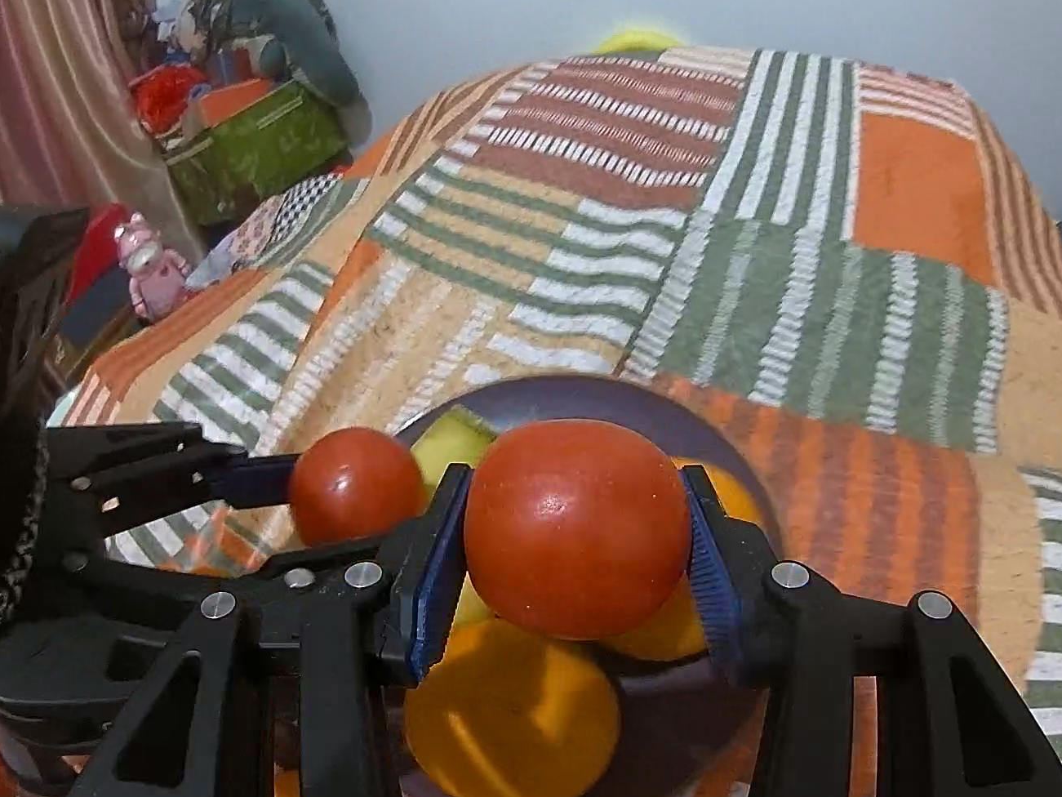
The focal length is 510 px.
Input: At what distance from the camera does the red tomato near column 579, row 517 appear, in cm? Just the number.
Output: 8.3
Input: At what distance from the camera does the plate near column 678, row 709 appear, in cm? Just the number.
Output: 13.1
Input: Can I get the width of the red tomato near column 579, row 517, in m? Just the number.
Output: 0.043
